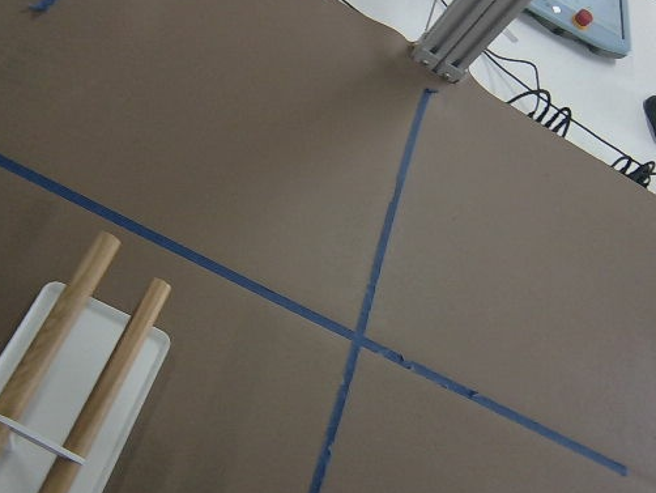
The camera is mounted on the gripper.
The surface at (335, 234) and the surface at (383, 474) are 9 inches apart.
The surface at (559, 26) and the surface at (399, 445) are 34 inches apart.
The surface at (165, 429) and the surface at (621, 73) are 40 inches apart.
The image puts the surface at (621, 73) at a depth of 44 inches.
In camera coordinates, the surface at (559, 26) has a depth of 43 inches.
The z-distance from the camera to the surface at (229, 468) is 19 inches.
Looking at the surface at (383, 474) and the surface at (335, 234), the one further back is the surface at (335, 234).
The surface at (165, 429) lies at roughly 18 inches from the camera.
